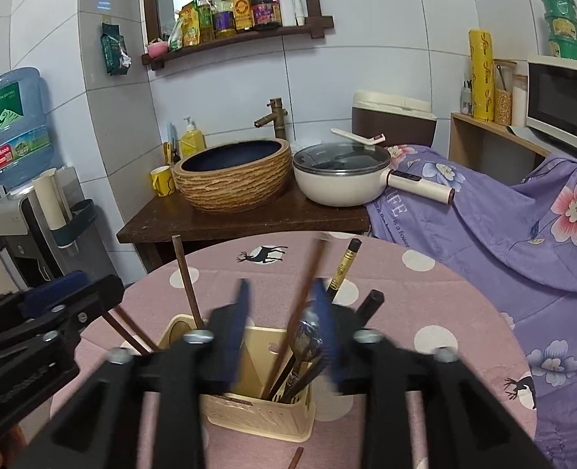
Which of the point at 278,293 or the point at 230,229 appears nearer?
the point at 278,293

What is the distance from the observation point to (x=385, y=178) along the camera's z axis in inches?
25.33

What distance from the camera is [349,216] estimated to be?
2.237ft

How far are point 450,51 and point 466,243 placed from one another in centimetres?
83.9

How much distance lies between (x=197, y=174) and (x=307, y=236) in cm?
33.7

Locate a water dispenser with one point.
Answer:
(17, 145)

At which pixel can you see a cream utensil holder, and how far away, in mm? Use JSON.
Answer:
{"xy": [257, 408], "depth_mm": 178}

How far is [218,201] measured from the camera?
718 millimetres

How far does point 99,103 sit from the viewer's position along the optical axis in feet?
2.069

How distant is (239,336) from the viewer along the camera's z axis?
0.274 ft

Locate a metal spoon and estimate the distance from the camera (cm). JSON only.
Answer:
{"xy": [308, 338], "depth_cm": 18.9}

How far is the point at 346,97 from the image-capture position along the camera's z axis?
924 mm

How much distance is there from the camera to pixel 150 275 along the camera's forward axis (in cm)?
55.1

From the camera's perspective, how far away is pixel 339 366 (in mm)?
71

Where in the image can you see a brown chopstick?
(303, 297)

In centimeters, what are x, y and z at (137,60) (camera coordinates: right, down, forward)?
(-61.9, -70.3, 78.7)

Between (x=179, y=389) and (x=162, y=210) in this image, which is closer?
(x=179, y=389)

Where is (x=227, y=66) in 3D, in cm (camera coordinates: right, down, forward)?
(-23.6, -65.3, 87.3)

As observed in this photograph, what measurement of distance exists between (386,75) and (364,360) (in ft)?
3.571

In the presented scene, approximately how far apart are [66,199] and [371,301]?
982mm

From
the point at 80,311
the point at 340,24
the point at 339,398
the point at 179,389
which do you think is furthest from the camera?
the point at 340,24

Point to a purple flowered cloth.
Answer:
(541, 232)
